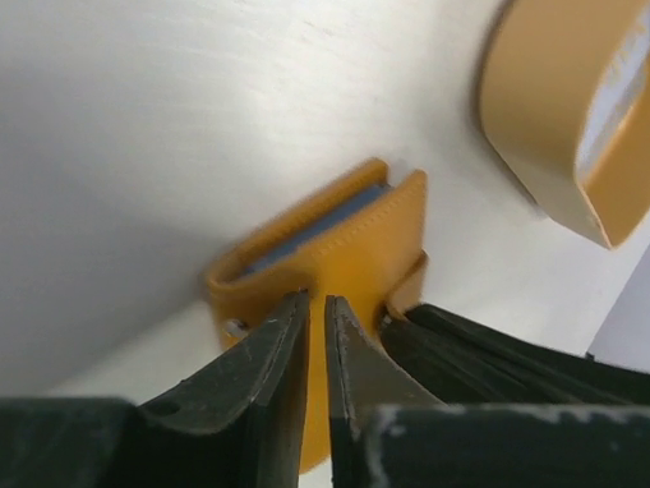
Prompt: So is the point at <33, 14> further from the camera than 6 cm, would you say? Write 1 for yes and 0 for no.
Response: 1

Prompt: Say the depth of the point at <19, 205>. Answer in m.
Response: Around 0.104 m.

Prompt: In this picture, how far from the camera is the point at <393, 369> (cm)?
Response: Its depth is about 9.2 cm.

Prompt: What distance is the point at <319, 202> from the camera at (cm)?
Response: Approximately 16.4 cm.

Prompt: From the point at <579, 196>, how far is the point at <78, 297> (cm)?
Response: Best guess: 16.9 cm.

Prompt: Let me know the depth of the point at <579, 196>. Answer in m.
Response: Maybe 0.200 m.

